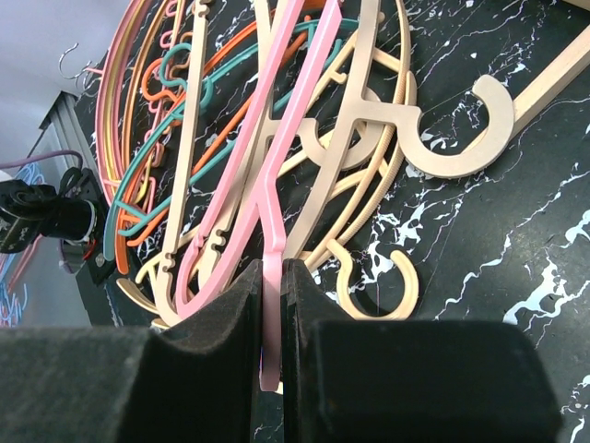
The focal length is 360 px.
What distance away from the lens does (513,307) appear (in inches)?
9.82

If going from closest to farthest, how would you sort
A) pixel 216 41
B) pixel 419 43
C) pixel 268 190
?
1. pixel 268 190
2. pixel 419 43
3. pixel 216 41

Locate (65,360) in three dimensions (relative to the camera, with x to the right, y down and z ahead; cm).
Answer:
(-2.0, 1.2, 3.1)

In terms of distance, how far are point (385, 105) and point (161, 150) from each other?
0.318 meters

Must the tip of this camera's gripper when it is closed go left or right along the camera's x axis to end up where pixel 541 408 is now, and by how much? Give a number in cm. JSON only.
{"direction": "right", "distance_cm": 2.8}

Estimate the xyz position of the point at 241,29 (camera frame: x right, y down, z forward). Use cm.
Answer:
(-6.8, -24.3, 44.9)

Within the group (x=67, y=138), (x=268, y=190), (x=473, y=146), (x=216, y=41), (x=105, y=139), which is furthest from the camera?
(x=67, y=138)

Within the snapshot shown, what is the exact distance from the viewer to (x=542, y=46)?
26.7 cm

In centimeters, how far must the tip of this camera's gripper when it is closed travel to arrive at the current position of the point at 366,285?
17.7

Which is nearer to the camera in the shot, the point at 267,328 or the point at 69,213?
the point at 267,328

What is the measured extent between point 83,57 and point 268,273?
2.387 ft

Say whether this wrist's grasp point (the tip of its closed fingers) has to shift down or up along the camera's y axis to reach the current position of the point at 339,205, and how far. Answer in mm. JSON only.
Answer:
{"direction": "up", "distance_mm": 35}

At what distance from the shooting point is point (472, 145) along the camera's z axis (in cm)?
25.7

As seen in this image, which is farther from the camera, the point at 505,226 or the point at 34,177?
the point at 34,177

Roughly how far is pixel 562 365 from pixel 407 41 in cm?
26.6

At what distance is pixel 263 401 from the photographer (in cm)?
34.4

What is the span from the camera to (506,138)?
244mm

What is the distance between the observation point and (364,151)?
0.993 feet

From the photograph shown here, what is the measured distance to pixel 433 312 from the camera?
277 millimetres

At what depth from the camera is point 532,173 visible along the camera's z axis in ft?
0.843

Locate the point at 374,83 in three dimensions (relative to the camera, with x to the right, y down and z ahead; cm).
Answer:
(7.4, -13.2, 33.6)

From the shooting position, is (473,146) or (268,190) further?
(473,146)

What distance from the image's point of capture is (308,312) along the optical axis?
0.088m

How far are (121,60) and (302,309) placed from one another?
0.586 metres

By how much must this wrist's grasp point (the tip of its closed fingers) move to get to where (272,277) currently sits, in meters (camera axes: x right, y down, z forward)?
(0.000, 0.001, -0.024)

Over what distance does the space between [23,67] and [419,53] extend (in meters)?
0.672

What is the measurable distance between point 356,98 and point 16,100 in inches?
26.79
